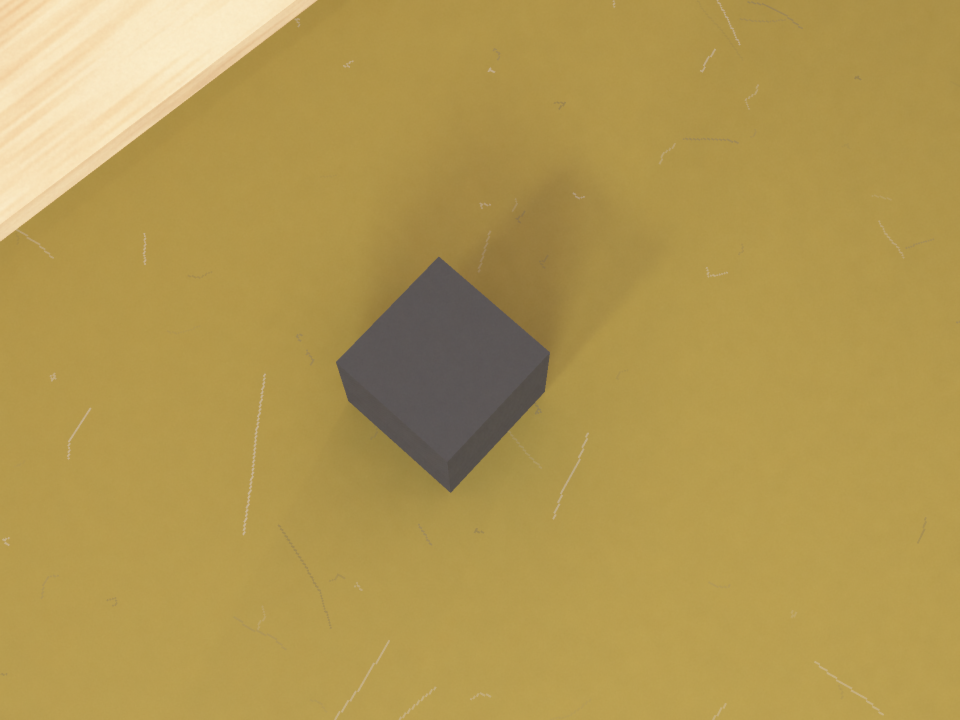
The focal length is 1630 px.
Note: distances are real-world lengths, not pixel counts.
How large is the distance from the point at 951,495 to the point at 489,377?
93 mm

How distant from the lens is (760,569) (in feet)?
1.000

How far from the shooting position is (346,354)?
28.9cm

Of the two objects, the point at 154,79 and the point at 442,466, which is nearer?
the point at 442,466

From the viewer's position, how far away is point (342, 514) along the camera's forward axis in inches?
12.13

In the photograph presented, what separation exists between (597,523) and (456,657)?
1.44 inches

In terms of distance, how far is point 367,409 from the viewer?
304 mm

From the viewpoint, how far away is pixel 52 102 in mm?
326

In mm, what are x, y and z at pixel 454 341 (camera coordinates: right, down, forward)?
(-5, -3, 289)

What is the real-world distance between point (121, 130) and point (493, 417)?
99mm

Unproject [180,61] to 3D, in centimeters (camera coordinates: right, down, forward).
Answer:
(-6.0, -6.0, 32.8)

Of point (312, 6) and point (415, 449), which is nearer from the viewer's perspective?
point (415, 449)

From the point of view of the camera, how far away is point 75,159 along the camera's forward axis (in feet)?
1.057

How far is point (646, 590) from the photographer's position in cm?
30.4

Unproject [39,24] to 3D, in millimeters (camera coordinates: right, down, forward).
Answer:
(-90, -68, 331)

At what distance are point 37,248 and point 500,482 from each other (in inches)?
4.07

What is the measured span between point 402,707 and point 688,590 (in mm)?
57

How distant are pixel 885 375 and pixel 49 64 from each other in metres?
0.177

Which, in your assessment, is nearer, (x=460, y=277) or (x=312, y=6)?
(x=460, y=277)

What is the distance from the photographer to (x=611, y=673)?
300 mm

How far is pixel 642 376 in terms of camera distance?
316 mm
